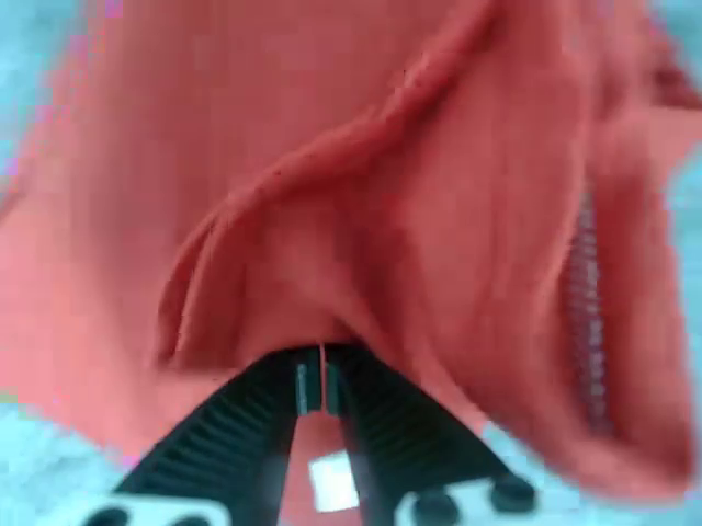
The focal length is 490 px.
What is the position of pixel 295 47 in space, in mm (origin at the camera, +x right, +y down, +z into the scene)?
(-12, -49, 113)

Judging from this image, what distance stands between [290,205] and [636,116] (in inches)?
3.25

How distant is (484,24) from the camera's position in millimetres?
108

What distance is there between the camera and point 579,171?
11.5cm

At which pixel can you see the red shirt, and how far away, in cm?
[362,196], 12.3 cm

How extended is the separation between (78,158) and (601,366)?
141 millimetres

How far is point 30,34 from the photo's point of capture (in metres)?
0.115

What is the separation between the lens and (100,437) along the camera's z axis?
5.95 inches

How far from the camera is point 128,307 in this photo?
134 mm

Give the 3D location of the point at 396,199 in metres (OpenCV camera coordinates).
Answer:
(0.012, -0.016, 0.122)

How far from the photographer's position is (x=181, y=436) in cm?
9.2

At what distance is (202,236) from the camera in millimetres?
125

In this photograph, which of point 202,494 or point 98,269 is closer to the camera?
point 202,494

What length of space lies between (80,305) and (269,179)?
6.3cm

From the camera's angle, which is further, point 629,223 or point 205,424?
point 629,223

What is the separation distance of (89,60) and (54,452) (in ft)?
0.422

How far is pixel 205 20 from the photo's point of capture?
0.110m

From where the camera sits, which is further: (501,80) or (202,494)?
(501,80)
